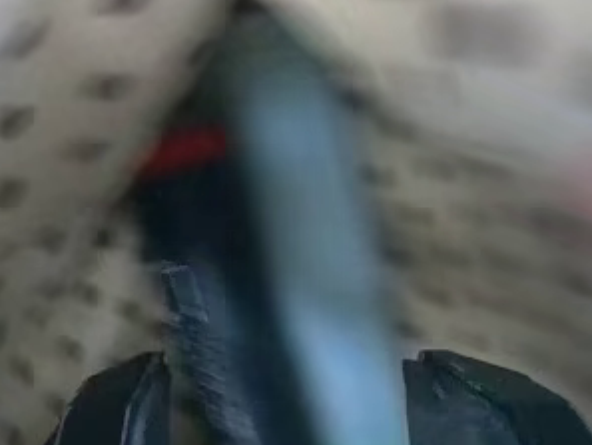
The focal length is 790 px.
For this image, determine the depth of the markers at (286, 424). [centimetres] About 10.7 cm.
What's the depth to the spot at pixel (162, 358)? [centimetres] About 8.5 cm.
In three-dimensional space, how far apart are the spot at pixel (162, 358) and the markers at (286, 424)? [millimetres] About 29 mm.
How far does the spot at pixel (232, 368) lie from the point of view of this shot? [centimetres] About 10.7 cm.
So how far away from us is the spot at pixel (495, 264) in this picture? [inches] About 4.0 in.
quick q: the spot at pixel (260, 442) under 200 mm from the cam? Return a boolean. True
